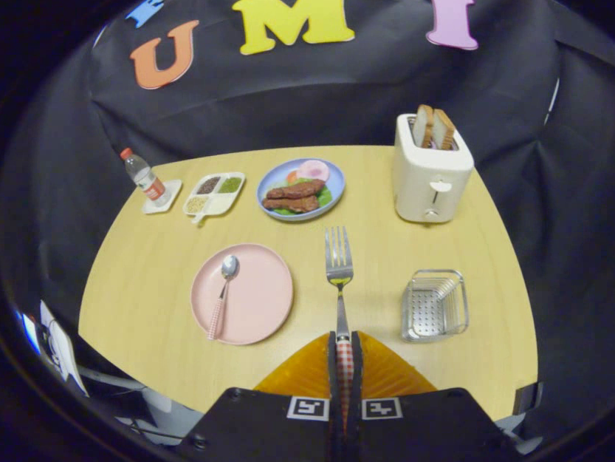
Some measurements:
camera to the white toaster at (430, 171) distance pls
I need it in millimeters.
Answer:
331 millimeters
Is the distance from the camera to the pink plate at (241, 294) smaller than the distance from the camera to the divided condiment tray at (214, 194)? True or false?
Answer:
true
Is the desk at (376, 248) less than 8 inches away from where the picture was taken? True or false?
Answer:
false
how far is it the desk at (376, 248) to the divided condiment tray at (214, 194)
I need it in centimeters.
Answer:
43.6 centimeters
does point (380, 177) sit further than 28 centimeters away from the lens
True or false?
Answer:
true
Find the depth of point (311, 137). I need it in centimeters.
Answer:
76.1 centimeters
